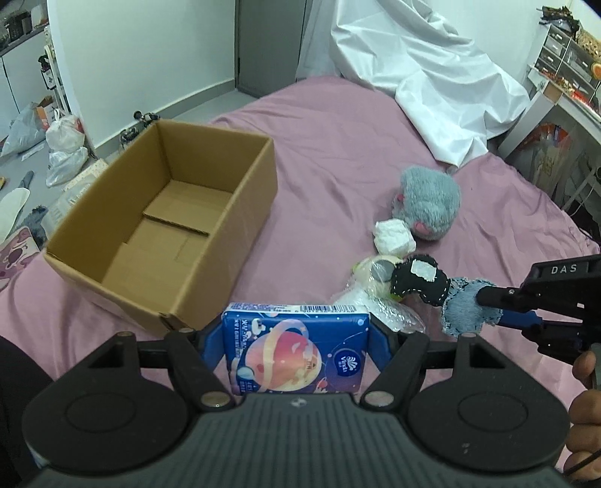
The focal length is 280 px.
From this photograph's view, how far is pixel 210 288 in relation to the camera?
201 mm

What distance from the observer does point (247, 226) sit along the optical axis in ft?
0.819

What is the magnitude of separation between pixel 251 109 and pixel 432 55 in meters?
0.542

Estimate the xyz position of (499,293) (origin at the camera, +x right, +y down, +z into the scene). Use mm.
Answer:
(159, 34, 176)

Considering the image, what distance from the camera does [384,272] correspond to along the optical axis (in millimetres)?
256

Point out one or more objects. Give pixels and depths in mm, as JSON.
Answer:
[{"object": "grey plush toy", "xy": [428, 203], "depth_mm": 272}, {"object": "white soft wad", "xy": [393, 237], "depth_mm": 284}, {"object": "pink bed", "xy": [338, 150], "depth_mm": 405}, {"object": "blue tissue pack", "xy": [295, 347], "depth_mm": 113}, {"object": "white sheet", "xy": [432, 83], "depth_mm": 541}]

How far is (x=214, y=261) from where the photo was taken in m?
0.197

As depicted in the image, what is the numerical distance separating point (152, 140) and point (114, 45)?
41.44 inches

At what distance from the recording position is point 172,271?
0.885 feet

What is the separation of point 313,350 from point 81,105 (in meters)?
1.331

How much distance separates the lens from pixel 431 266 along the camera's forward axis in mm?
223

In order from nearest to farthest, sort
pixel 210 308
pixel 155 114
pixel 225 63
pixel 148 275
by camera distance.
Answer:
pixel 210 308, pixel 148 275, pixel 155 114, pixel 225 63

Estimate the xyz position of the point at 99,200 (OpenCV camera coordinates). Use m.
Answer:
(-0.198, -0.050, 0.226)

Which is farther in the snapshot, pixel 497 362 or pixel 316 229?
pixel 316 229

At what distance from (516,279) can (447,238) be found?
12.1cm

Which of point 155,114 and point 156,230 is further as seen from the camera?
point 155,114

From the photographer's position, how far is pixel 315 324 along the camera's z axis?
0.373ft

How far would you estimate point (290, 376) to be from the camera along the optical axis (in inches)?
4.42
